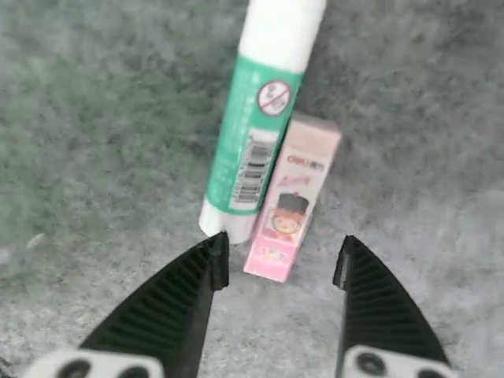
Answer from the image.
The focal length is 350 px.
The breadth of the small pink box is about 0.7 inches.
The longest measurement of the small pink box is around 2.5 inches.
